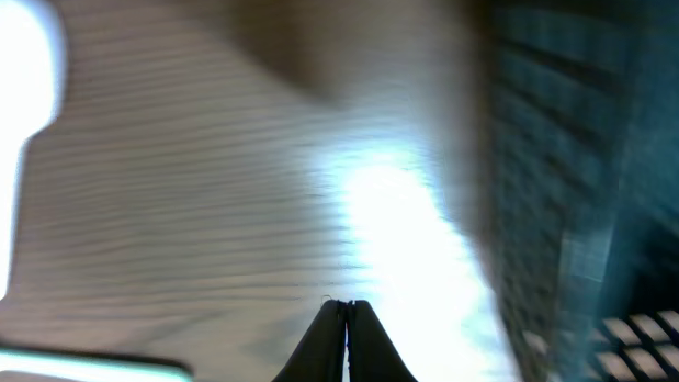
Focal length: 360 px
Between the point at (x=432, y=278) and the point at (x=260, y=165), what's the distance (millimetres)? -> 101 mm
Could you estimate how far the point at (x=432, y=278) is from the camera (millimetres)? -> 179 mm
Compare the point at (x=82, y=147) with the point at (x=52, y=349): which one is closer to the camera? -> The point at (x=82, y=147)
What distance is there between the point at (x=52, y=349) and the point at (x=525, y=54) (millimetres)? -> 285 mm
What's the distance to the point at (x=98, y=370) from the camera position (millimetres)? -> 209 mm
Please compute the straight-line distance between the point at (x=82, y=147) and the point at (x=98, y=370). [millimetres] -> 145 mm
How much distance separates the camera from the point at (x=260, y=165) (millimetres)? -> 149 mm
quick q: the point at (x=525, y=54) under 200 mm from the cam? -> Yes
